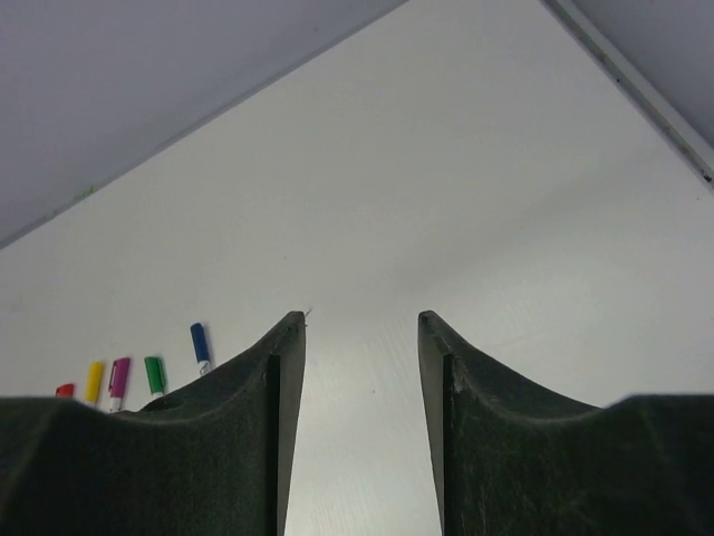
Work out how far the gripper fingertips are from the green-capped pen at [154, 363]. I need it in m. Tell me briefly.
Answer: I estimate 0.368 m.
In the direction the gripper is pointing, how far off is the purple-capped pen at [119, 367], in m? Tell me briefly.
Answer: 0.127 m along the approach axis.
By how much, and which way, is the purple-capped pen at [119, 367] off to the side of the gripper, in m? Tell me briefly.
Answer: Just about 0.254 m left.
